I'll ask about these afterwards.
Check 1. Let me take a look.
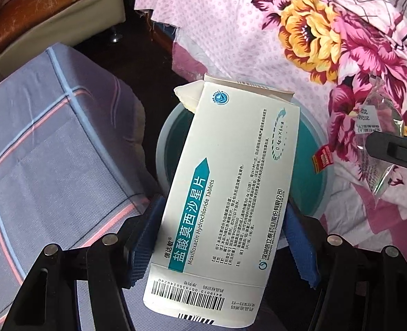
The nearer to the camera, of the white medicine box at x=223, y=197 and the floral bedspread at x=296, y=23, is the white medicine box.
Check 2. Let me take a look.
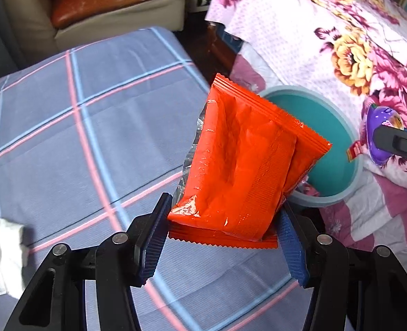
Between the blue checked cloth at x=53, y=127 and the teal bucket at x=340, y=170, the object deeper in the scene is the teal bucket.
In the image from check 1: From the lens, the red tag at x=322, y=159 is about 0.27 m away.
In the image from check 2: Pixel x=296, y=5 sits 0.34 m from the camera.
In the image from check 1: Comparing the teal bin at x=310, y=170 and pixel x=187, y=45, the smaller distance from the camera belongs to the teal bin at x=310, y=170.
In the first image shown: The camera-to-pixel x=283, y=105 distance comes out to 0.11 m.
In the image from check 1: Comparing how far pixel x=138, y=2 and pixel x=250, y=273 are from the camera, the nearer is pixel x=250, y=273.
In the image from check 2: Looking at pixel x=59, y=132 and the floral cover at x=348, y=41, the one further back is the floral cover at x=348, y=41.
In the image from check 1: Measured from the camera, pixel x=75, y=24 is 0.62 m away.
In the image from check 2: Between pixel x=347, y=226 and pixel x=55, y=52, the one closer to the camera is pixel x=347, y=226.
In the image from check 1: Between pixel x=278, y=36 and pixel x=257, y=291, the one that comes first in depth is pixel x=257, y=291.
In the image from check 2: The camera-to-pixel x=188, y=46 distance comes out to 1.08 m.
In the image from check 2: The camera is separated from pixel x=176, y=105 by 0.26 m.
